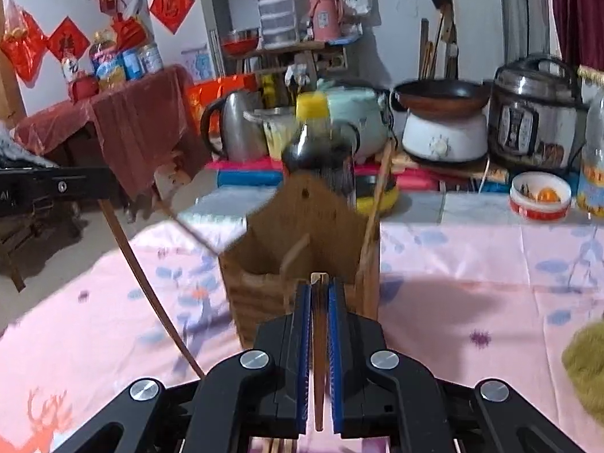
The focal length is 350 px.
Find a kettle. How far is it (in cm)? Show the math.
Location: (241, 135)
Endpoints: (228, 93), (236, 161)
Span in pixels = √((236 − 228)² + (161 − 93)²) = 68 px
Real span ≈ 21.6 cm
Depth = focal length × real span ÷ span in pixels = 350 × 21.6 ÷ 68 = 111.2 cm
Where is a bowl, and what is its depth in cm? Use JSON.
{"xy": [528, 208], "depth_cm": 52.1}
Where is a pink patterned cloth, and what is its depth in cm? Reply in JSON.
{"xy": [490, 301], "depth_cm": 39.8}
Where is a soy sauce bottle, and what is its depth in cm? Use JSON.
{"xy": [318, 148], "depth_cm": 34.1}
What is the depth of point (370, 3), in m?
2.004
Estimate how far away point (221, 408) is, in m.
0.062
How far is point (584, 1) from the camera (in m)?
0.597
